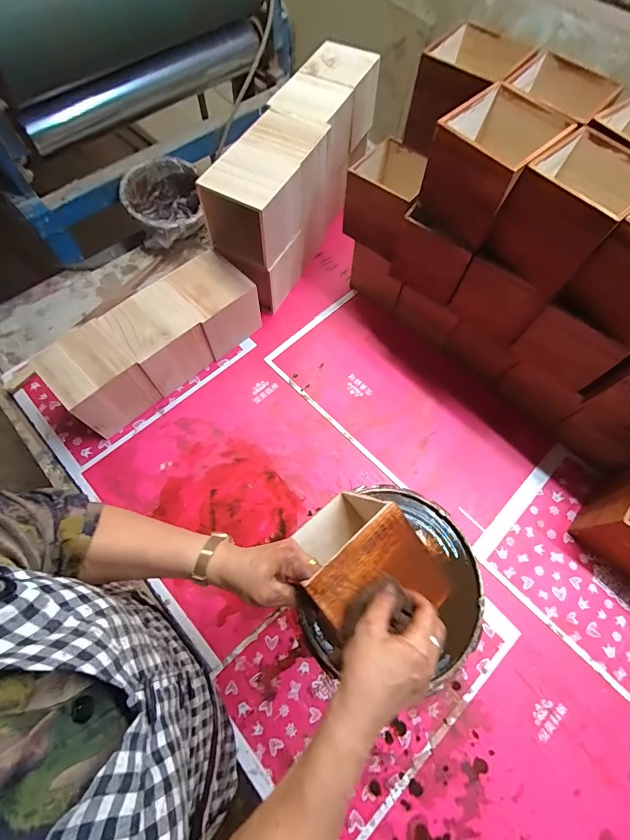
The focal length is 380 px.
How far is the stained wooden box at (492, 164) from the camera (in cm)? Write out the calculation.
Edges: (526, 98), (423, 224)
Real span ≈ 23.6 cm
Apparent span = sqrt((526 - 423)^2 + (224 - 98)^2) = 163 px
Distance from the camera = focal length * real span / apparent span = 380 * 23.6 / 163 = 55.0 cm
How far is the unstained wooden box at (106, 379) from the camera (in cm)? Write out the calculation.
Edges: (64, 334), (132, 422)
Real span ≈ 19.4 cm
Apparent span = sqrt((132 - 64)^2 + (422 - 334)^2) = 111 px
Distance from the camera = focal length * real span / apparent span = 380 * 19.4 / 111 = 66.4 cm
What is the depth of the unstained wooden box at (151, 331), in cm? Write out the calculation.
Edges: (130, 296), (194, 377)
Real span ≈ 19.3 cm
Apparent span = sqrt((194 - 130)^2 + (377 - 296)^2) = 103 px
Distance from the camera = focal length * real span / apparent span = 380 * 19.3 / 103 = 71.2 cm
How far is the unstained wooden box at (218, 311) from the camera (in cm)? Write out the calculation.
Edges: (192, 258), (247, 338)
Real span ≈ 19.3 cm
Apparent span = sqrt((247 - 192)^2 + (338 - 258)^2) = 97 px
Distance from the camera = focal length * real span / apparent span = 380 * 19.3 / 97 = 75.6 cm
